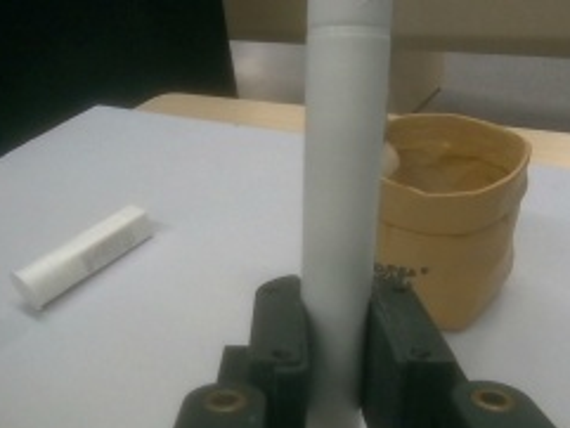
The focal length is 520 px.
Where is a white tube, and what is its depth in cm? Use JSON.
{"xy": [346, 46], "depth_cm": 7.2}
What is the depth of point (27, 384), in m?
0.257
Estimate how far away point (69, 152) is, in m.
0.476
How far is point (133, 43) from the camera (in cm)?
109.5
